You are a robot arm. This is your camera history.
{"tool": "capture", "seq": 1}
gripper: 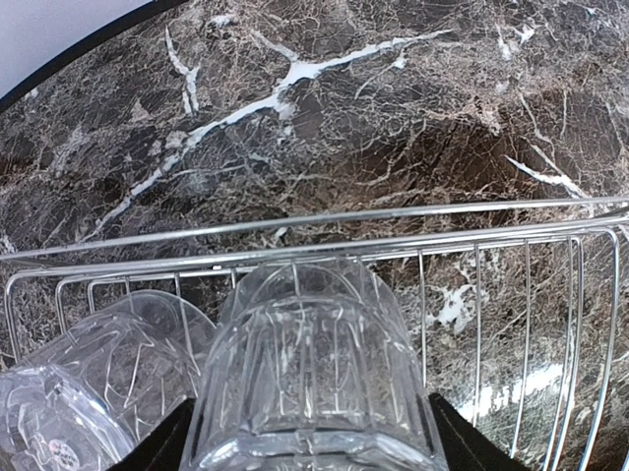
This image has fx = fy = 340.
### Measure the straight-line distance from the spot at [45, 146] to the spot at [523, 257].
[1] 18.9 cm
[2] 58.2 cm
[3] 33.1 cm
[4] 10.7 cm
3

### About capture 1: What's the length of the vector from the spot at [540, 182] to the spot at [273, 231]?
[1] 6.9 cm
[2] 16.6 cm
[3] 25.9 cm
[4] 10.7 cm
2

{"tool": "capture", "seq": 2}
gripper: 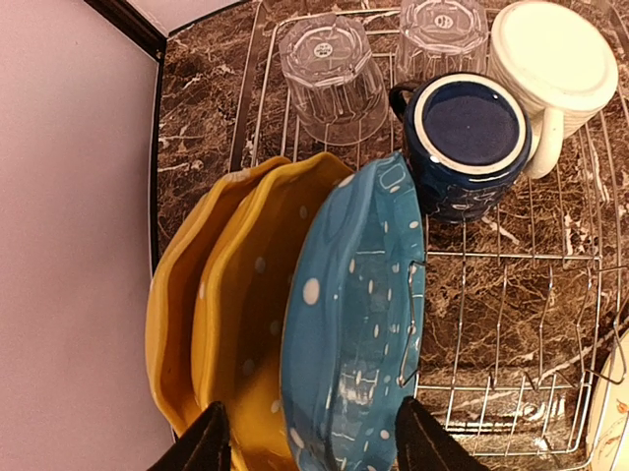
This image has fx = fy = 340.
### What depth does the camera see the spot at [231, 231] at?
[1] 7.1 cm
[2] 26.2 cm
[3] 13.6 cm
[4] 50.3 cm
3

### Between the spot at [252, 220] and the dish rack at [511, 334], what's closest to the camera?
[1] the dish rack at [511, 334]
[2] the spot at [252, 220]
2

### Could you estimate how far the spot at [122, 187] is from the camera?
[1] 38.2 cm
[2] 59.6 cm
1

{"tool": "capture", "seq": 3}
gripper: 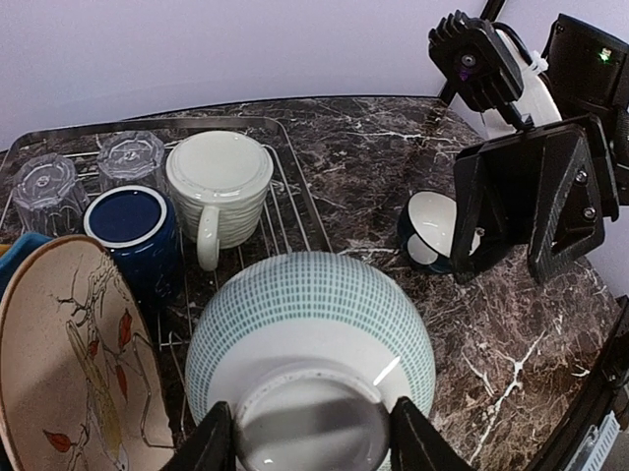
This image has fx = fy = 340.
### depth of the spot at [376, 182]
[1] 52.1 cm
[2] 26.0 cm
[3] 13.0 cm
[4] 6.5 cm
1

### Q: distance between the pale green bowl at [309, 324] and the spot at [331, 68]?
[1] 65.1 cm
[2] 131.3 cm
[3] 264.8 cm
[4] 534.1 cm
1

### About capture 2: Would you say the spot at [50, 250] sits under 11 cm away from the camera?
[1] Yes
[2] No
2

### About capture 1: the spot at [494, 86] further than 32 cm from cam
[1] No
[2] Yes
1

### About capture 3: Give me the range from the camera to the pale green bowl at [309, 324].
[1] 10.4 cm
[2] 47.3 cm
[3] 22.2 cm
1

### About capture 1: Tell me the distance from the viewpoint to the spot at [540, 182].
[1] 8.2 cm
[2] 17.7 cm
2

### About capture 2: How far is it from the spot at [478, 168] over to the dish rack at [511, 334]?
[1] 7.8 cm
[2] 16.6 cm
2

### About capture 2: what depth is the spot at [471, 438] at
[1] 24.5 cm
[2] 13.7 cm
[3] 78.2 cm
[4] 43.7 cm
1

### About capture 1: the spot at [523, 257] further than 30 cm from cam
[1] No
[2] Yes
1

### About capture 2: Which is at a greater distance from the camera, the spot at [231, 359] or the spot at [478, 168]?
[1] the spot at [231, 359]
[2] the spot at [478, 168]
2

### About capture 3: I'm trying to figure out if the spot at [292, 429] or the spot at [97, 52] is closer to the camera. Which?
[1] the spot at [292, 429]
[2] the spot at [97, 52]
1

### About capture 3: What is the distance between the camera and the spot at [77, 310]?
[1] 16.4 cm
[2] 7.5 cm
1

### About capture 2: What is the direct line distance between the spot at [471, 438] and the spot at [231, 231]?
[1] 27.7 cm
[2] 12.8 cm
1

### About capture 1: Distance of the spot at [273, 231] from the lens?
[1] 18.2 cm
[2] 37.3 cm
1

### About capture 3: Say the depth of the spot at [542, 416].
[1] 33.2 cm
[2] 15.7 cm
1

